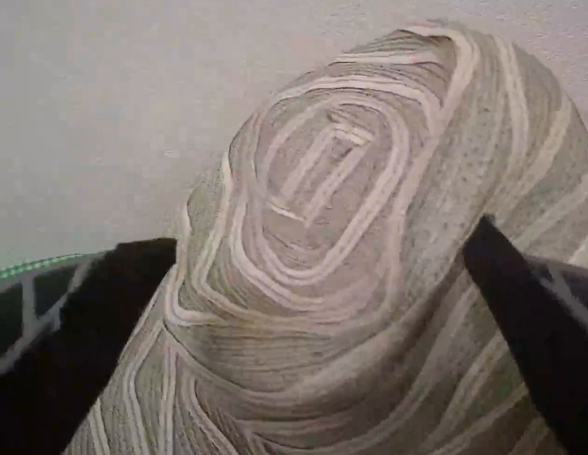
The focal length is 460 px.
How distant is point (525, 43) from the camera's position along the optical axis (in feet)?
1.029

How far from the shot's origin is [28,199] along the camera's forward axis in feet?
1.255

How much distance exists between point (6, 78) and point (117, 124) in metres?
0.092

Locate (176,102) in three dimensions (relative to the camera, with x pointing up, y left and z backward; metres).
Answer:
(0.092, 0.090, -0.337)

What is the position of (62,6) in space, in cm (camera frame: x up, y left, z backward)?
(15.2, 16.8, -29.5)

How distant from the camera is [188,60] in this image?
0.319 m

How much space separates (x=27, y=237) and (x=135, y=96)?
0.574 ft

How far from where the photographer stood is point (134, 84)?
1.077ft

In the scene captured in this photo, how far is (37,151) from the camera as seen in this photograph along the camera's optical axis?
0.358 metres

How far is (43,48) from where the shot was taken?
1.023 ft

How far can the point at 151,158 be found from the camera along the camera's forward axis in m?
0.362

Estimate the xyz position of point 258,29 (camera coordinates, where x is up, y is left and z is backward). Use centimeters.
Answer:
(13.9, 2.7, -30.7)

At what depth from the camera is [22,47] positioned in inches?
12.24

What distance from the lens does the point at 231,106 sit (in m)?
0.339
